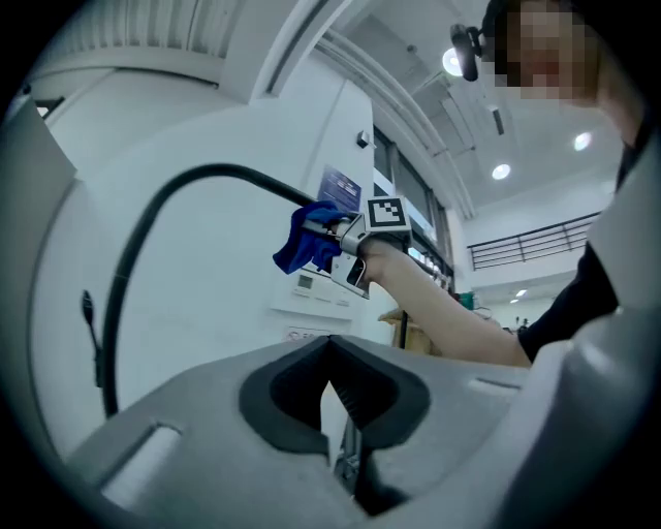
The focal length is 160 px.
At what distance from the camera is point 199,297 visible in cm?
44.7

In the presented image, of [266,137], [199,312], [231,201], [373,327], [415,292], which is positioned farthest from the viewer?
[373,327]

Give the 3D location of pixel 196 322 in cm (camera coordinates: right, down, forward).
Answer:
(-46.8, 21.0, 42.5)

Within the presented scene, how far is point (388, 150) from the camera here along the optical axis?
2558 millimetres

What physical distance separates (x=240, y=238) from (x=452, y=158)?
16.541 feet

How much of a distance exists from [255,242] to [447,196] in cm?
482.8

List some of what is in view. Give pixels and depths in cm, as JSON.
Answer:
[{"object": "cloth", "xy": [307, 237], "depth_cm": 29.3}]

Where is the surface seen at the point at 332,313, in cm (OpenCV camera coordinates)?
(0.5, 24.2, 71.8)

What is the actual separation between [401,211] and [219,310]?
62.5cm

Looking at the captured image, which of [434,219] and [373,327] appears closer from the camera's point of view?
[373,327]

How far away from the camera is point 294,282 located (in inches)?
25.00

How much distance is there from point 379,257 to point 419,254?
2.422 meters

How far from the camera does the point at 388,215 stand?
22.2 cm

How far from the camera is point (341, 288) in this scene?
0.768m

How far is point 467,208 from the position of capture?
152.86 inches

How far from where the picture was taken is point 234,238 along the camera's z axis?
541mm

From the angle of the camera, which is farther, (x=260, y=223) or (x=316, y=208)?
(x=260, y=223)

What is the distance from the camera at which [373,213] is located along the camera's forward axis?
22.8cm
